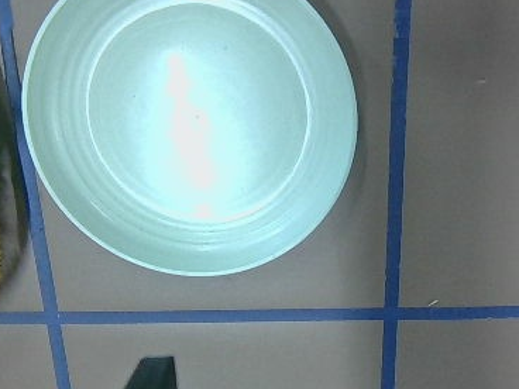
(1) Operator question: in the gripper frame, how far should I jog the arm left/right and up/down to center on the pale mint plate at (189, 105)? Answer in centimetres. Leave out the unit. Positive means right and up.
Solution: (-10.2, 4.9)
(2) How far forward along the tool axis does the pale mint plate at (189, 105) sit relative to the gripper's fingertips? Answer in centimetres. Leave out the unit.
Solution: 26.0
